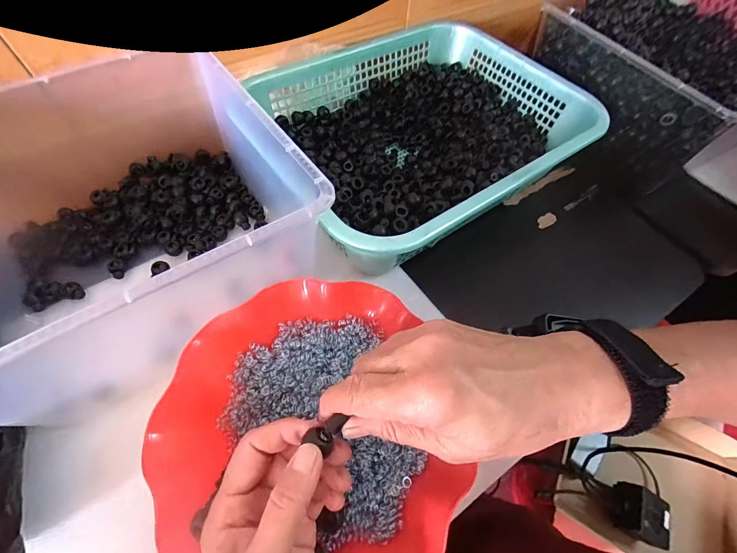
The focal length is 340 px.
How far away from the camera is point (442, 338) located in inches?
6.78

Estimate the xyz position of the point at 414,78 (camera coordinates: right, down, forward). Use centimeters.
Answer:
(6.8, -29.0, 50.3)

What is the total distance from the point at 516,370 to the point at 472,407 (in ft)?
0.107

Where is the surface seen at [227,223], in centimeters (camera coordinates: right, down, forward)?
(-16.4, -6.1, 40.1)

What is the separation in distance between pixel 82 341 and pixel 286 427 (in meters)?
0.212

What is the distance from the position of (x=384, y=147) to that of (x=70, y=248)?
396 millimetres

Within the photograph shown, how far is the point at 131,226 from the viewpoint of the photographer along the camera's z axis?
1.289 feet

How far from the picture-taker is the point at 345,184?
398 millimetres

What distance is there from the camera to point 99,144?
40.2 cm

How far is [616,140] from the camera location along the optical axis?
1.515ft

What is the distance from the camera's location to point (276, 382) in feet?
0.960

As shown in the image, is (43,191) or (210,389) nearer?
(210,389)

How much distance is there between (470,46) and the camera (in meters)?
0.502

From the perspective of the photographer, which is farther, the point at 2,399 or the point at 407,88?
the point at 407,88

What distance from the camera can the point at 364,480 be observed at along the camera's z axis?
10.05 inches

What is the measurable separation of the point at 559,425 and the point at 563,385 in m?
0.019

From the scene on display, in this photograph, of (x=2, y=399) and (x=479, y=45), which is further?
(x=479, y=45)

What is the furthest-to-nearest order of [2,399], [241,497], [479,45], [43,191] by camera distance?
[479,45], [43,191], [2,399], [241,497]

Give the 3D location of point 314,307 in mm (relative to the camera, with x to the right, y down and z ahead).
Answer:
(-48, 28, 309)

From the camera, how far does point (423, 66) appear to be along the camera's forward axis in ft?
1.652

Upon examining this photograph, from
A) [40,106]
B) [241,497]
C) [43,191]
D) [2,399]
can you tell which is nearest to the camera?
[241,497]

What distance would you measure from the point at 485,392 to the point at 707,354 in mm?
132

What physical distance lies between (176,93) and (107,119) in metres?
0.083
